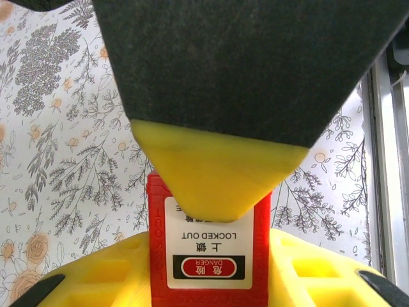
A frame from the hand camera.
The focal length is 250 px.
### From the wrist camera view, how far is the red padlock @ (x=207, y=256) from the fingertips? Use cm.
around 1.7 cm

